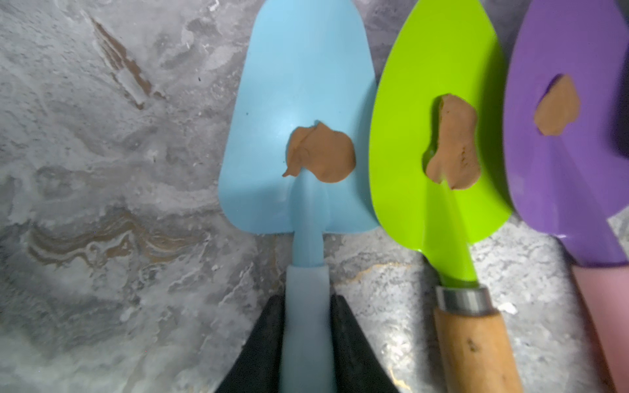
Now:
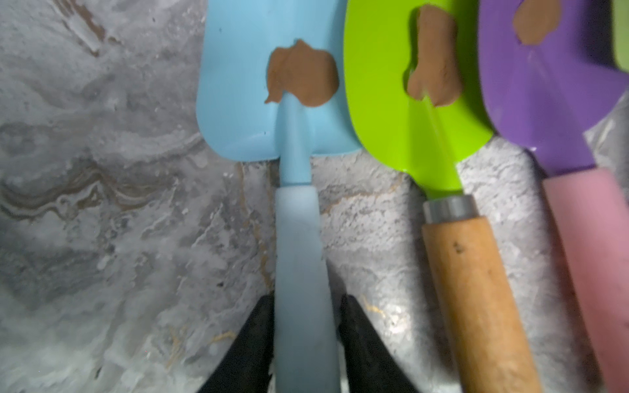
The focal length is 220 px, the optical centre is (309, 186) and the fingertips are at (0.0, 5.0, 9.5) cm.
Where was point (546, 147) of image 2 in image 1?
[572, 235]
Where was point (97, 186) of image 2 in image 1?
[128, 236]
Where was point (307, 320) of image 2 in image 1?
out of view
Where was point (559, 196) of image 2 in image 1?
[592, 289]
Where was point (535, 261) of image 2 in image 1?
[566, 346]
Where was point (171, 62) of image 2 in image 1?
[212, 120]
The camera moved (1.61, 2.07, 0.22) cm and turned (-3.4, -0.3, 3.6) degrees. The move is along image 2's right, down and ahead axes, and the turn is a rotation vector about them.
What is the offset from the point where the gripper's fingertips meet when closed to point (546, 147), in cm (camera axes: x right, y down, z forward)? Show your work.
Match in image 1: (572, 235)
Lens distortion: small, but non-square pixels can throw off triangulation
Depth ≈ 8.8 cm
Right of the camera ≈ 9.5 cm
Down from the camera ≈ -1.4 cm
Offset = (right, down, depth) - fingertips = (9.5, -1.4, 8.8) - (0.0, 5.0, 9.5) = (9.5, -6.4, -0.7) cm
Between the fingers? no
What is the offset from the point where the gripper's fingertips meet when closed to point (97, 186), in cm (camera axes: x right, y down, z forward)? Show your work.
Match in image 1: (128, 236)
Lens distortion: small
Without the rotation = (128, 236) rotated by (3.4, 0.3, -3.6) degrees = (135, 233)
Parallax in y = 233 - 186 = 47 px
Pixels from centre = 233 - 186 = 47 px
Depth = (focal length * move down - pixels from centre * move ahead) / parallax = (220 * 2.07 - 47 * 0.22) / 47 = (455.4 - 10.34) / 47 = 445.06 / 47 = 9.5 cm
Right of the camera = (x - centre x) * depth / focal length = (97 - 309) * 9.5 / 220 = -9.2 cm
Down from the camera = (y - centre y) * depth / focal length = (186 - 186) * 9.5 / 220 = 0.0 cm
Offset = (right, down, depth) - fingertips = (-9.2, 0.0, 9.5) - (0.0, 5.0, 9.5) = (-9.2, -5.0, 0.0) cm
Between the fingers? no
